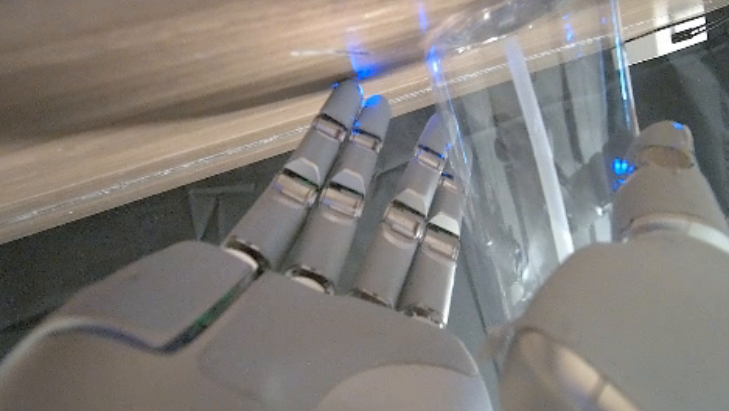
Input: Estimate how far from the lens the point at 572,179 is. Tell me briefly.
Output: About 4.2 in from the camera.
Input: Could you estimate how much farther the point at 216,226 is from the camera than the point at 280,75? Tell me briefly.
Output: 18.1 in behind.
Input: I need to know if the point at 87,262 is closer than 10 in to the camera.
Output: No
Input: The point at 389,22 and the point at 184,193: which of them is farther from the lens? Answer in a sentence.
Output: The more distant is the point at 184,193.
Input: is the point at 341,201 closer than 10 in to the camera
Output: Yes
